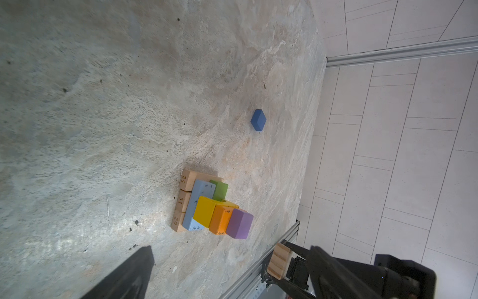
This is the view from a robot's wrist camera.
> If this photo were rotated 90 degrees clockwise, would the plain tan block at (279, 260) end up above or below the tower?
below
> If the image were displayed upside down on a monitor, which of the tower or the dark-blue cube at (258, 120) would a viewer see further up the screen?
the tower
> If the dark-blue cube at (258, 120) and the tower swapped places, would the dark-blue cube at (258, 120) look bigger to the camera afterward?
yes
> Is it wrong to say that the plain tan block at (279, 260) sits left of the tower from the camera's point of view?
yes
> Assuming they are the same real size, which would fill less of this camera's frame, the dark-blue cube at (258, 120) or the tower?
the dark-blue cube
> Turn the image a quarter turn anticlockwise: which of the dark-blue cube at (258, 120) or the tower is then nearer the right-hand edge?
the tower
